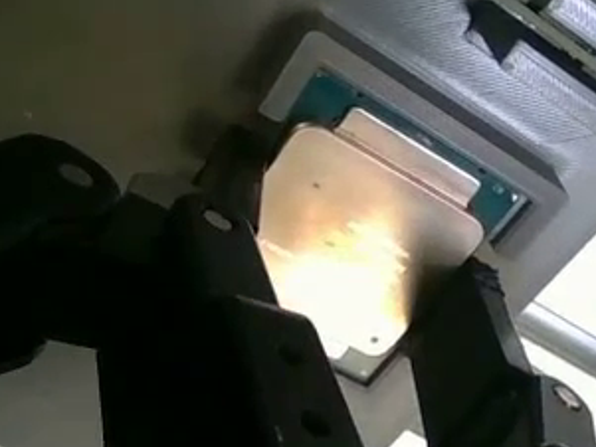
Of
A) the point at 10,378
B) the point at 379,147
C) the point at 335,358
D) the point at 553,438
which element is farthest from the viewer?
the point at 10,378

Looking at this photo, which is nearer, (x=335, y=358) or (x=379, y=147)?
(x=379, y=147)

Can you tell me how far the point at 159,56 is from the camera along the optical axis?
0.475ft

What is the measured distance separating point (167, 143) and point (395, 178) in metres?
0.04

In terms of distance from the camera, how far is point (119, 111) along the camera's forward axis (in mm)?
150

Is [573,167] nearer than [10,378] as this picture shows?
Yes

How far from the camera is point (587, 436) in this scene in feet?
0.37

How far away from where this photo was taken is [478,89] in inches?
5.75

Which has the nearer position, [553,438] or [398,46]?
[553,438]

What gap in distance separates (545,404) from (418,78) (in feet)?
0.21

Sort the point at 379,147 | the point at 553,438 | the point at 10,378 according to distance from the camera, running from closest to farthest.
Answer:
1. the point at 553,438
2. the point at 379,147
3. the point at 10,378

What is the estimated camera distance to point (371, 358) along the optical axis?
162 mm

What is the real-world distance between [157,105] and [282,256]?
0.04 meters

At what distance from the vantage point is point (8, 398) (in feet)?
0.61

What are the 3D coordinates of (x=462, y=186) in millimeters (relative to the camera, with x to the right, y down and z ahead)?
(30, -7, 142)

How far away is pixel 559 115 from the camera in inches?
5.81

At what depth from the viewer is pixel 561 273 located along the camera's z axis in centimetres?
17.4

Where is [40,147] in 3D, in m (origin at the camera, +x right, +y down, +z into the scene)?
(-0.036, -0.011, 0.110)

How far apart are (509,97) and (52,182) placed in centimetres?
8.5

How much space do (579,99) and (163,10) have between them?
73 mm

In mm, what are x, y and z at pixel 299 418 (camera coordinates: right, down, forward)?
(0, 20, 78)

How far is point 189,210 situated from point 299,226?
0.112ft

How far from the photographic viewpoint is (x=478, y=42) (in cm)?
14.2
